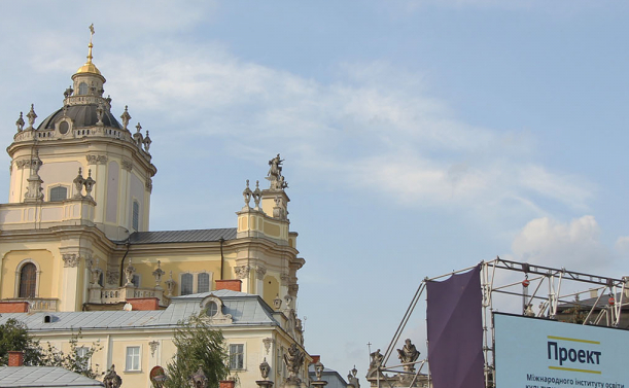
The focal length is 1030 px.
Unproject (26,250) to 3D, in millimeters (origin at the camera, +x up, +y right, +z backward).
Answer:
(-3774, -19146, -67111)

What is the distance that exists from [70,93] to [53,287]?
18665mm

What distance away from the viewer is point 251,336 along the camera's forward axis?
167 feet

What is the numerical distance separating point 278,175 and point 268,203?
7.86 feet

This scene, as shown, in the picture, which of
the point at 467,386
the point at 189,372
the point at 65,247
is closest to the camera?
the point at 467,386

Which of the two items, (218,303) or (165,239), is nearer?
(218,303)

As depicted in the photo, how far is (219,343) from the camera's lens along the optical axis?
48.1 meters

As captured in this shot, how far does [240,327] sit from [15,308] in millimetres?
17397

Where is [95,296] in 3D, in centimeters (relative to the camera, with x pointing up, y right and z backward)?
(-670, -1425, -6593)

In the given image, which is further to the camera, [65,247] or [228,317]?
[65,247]

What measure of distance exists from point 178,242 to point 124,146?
847 centimetres

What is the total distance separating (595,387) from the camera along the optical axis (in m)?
19.4

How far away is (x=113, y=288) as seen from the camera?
67.1 meters

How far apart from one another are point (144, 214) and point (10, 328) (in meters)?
27.1

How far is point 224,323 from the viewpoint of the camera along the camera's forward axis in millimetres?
51211

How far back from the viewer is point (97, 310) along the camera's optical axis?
6353cm

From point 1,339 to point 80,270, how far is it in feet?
52.6

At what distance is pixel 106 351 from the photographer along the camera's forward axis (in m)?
51.0

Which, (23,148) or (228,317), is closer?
(228,317)

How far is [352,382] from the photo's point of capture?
57.2 metres

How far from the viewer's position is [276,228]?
239 ft

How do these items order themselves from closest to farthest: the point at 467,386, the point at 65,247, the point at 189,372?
the point at 467,386, the point at 189,372, the point at 65,247

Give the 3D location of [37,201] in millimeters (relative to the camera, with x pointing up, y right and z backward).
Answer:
(-499, -18732, -68381)
